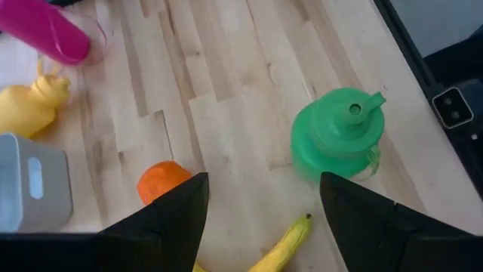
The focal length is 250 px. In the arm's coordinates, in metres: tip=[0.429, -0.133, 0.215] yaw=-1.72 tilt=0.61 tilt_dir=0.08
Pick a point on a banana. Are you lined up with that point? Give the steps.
Banana: pixel (283, 244)
Going straight down, the gripper lands at: (278, 193)
Error right in the image ≈ 0.004 m
Error up in the image ≈ -0.060 m
Image right, in the arm's axes = (cos(yaw), sin(yaw)) = (cos(-1.72), sin(-1.72)) = (-0.149, -0.989)
Image up, in the arm's axes = (-sin(yaw), cos(yaw)) = (0.989, -0.149)
Move = error right × image right + error up × image up = 0.004 × (-0.149, -0.989) + (-0.060) × (0.989, -0.149) = (-0.060, 0.005) m
Goal = tip + move = (0.429, -0.133) + (-0.060, 0.005) = (0.369, -0.128) m
Length of the move = √((-0.060)² + 0.005²) = 0.060 m
Lined up (within 0.02 m)? 0.060 ≥ 0.02, so no
